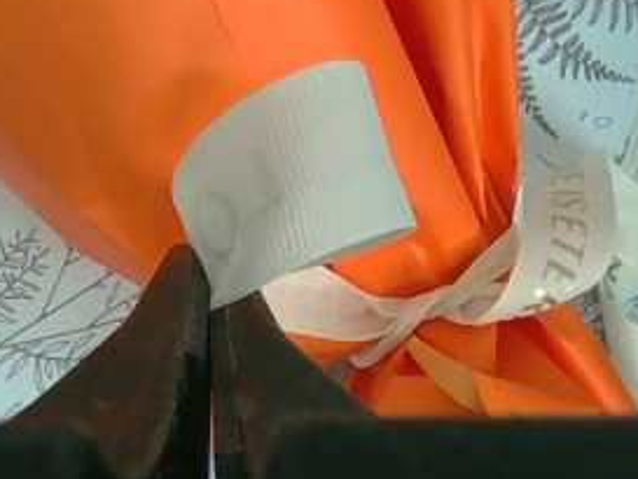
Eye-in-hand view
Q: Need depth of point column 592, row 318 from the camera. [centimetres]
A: 34.6
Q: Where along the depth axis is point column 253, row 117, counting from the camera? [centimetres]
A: 12.2
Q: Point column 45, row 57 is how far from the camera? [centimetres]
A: 18.3
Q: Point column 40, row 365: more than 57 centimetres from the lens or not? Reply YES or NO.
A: NO
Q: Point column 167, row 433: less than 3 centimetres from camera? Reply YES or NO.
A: NO
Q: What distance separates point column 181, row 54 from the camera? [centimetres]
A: 19.1
